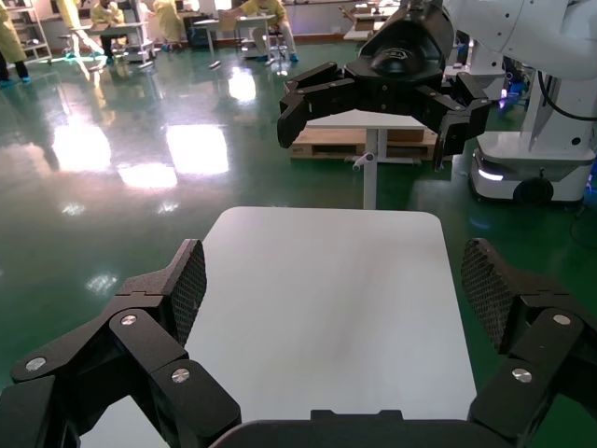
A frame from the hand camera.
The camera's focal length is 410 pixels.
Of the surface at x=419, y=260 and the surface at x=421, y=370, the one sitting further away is the surface at x=419, y=260.
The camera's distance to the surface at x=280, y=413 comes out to 553mm.
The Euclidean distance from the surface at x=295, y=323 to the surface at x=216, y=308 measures 146mm.
